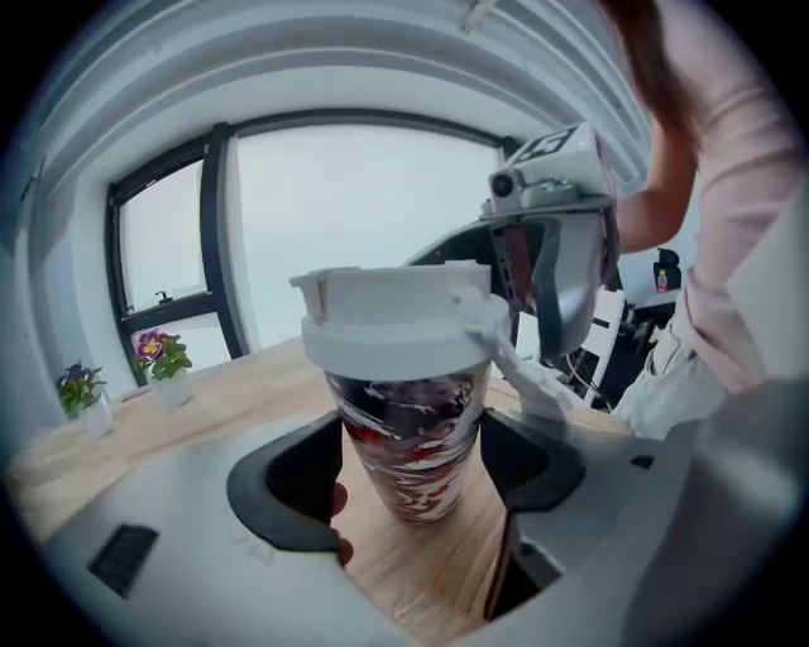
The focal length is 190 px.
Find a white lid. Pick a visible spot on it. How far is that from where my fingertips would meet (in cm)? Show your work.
Where the fingertips would meet: pixel (421, 407), depth: about 11.0 cm
White lid: pixel (388, 324), depth: about 6.1 cm
Forward = object depth - fingertip depth = 6.1 - 11.0 = -4.9 cm
Right of the fingertips: about -1.4 cm
Down from the fingertips: about -5.2 cm
Total distance = sqrt(forward^2 + right^2 + down^2) = sqrt((-4.9)^2 + (-1.4)^2 + (-5.2)^2) = 7.3 cm
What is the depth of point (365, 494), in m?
0.138
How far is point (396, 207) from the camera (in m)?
0.909
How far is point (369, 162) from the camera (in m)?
0.801
